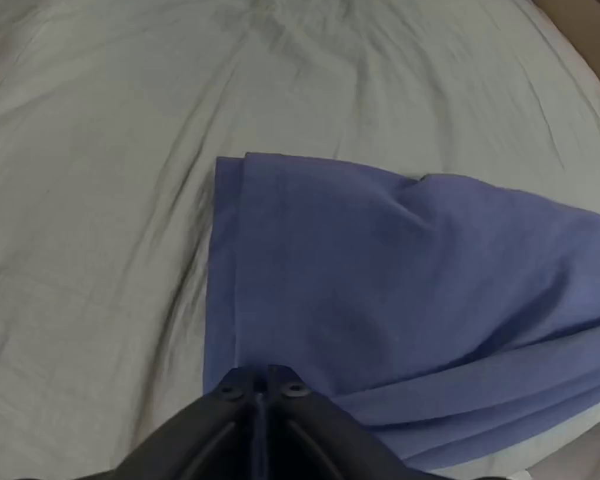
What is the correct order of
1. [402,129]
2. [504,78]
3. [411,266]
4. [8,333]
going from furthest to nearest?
[504,78] > [402,129] > [411,266] > [8,333]

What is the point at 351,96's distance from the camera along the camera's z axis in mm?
233

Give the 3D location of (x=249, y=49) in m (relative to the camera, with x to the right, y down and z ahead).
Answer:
(-0.035, -0.147, 0.229)

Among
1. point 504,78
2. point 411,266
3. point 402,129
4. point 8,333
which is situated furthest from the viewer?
point 504,78

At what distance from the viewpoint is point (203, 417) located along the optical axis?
0.077 metres

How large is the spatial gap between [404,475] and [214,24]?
11.96 inches

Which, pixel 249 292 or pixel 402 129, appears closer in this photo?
pixel 249 292

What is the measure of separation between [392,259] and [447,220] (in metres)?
0.048

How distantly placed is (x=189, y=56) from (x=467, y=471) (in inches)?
12.69

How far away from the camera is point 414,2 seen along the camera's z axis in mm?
369

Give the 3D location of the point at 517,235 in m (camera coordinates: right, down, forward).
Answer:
(0.154, -0.003, 0.206)

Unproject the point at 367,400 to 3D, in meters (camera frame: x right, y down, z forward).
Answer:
(0.032, 0.074, 0.142)

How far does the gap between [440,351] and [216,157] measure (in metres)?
0.161

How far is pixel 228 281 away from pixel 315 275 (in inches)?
1.64

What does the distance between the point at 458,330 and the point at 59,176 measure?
0.234 m

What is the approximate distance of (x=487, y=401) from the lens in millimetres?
152

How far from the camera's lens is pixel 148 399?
11.8 centimetres

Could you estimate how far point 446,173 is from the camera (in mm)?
225

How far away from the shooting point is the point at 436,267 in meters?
0.179

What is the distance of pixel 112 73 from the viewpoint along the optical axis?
186 millimetres

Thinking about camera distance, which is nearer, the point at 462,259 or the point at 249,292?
the point at 249,292

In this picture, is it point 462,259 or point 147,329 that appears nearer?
point 147,329

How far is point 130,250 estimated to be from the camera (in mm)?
142
